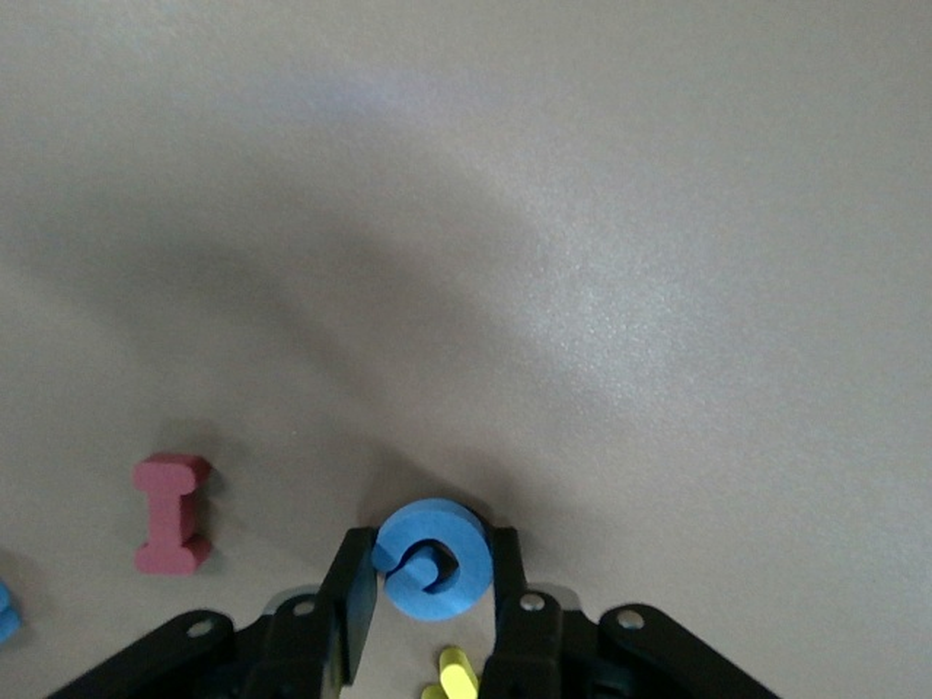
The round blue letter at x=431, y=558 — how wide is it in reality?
roughly 3.0 centimetres
